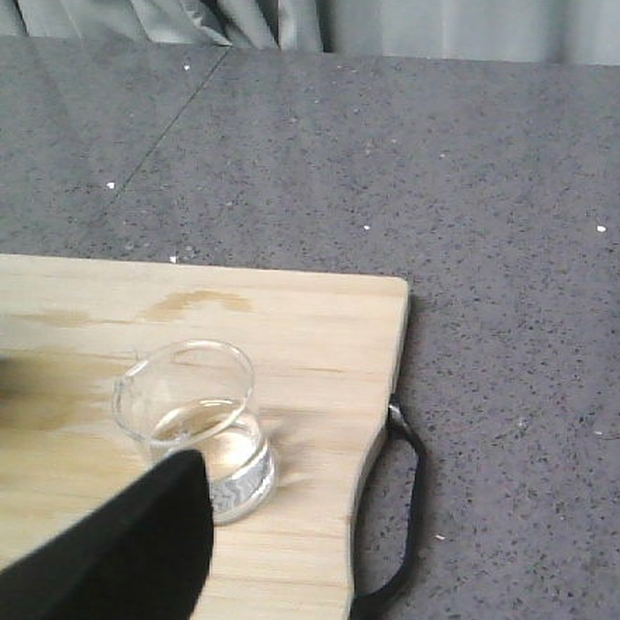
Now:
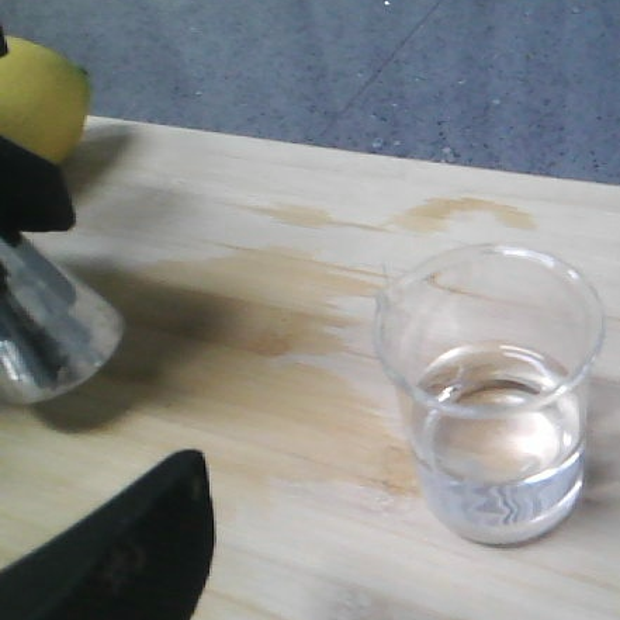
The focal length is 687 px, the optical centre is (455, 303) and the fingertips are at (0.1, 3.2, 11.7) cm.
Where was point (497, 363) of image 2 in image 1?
[206, 411]
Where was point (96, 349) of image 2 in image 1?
out of view
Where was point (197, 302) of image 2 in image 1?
out of view
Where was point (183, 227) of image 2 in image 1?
out of view
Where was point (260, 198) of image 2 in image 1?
[29, 307]
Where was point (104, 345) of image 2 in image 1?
out of view
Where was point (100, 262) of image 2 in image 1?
out of view
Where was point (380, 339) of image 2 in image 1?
[117, 411]
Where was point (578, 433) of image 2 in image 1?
[259, 443]
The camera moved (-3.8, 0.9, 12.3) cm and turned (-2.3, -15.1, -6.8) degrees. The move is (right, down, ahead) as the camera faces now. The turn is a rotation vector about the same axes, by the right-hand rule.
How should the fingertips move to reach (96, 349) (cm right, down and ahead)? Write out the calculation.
Same point in image 1: out of view, so can't triangulate
Depth by eye: about 20.7 cm
Right of the camera = (x - centre x) * depth / focal length = (96 - 455) * 20.7 / 687 = -10.8 cm
Down from the camera = (y - centre y) * depth / focal length = (349 - 303) * 20.7 / 687 = 1.4 cm
From the fingertips = (right, down, depth) - fingertips = (-10.8, 1.4, 20.7) - (0.1, 3.2, 11.7) = (-10.9, -1.8, 9.0) cm
Between the fingers? no
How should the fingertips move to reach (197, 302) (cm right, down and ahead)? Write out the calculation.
Same point in image 1: out of view, so can't triangulate
Depth by eye: about 24.7 cm
Right of the camera = (x - centre x) * depth / focal length = (197 - 455) * 24.7 / 687 = -9.3 cm
Down from the camera = (y - centre y) * depth / focal length = (302 - 303) * 24.7 / 687 = 0.0 cm
From the fingertips = (right, down, depth) - fingertips = (-9.3, 0.0, 24.7) - (0.1, 3.2, 11.7) = (-9.4, -3.2, 13.0) cm
Between the fingers? no
